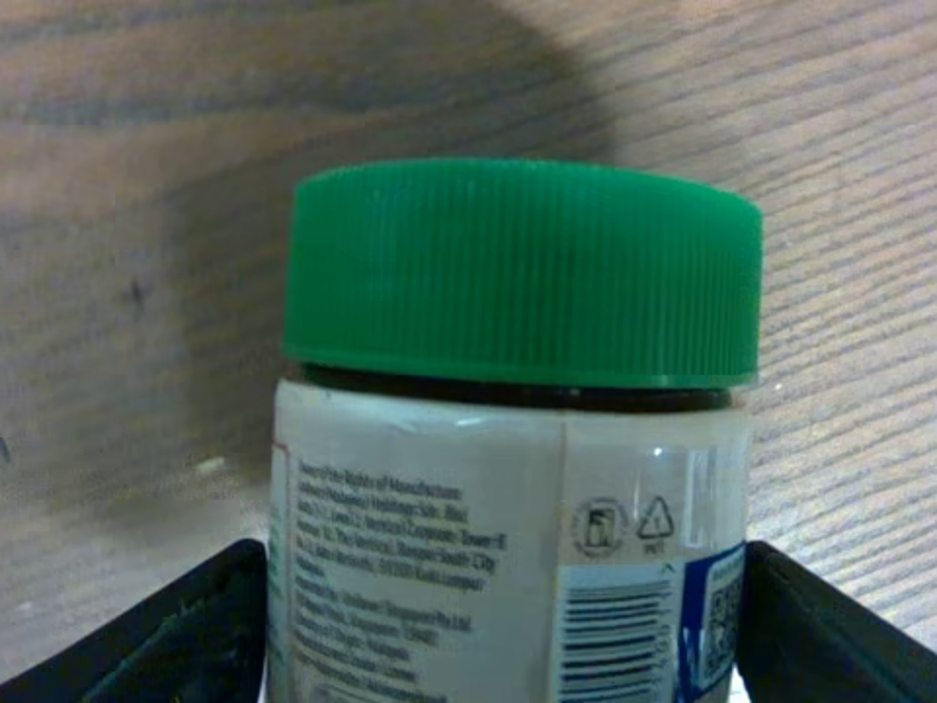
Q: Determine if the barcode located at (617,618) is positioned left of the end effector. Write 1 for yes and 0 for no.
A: 0
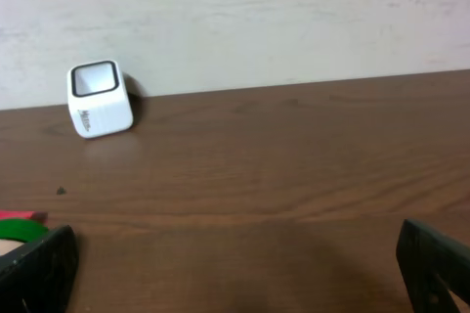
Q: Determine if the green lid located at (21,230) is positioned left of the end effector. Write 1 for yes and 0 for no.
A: 1
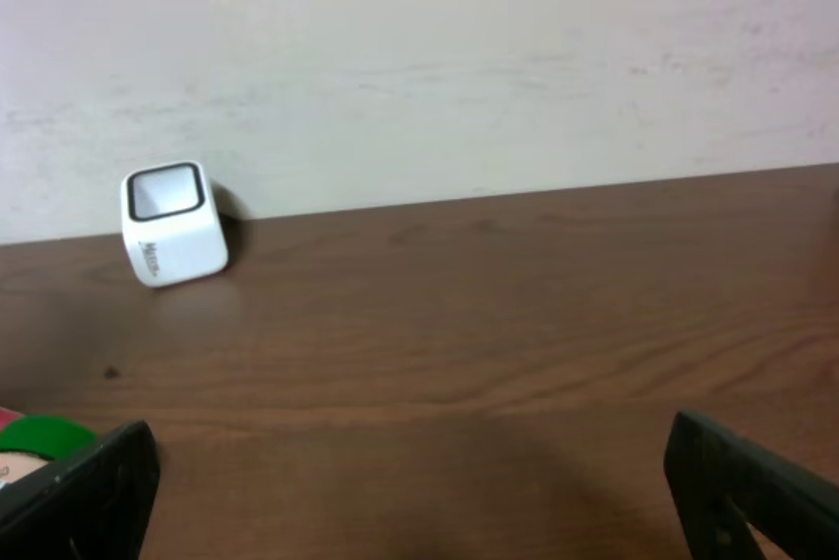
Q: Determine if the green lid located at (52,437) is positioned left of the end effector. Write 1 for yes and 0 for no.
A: 1
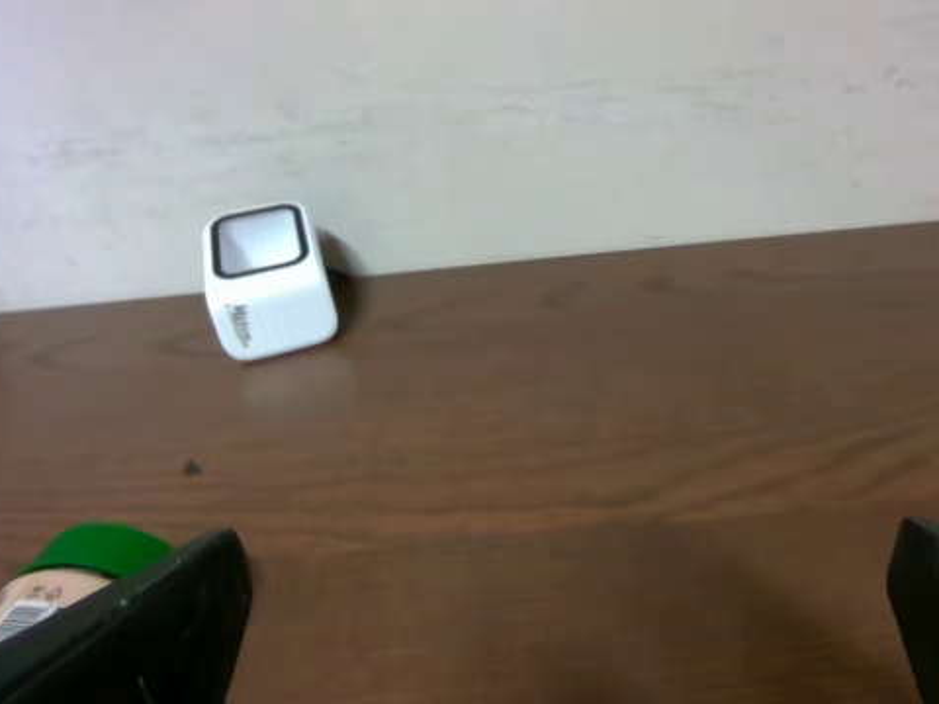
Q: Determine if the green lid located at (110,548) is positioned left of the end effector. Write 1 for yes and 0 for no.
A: 1
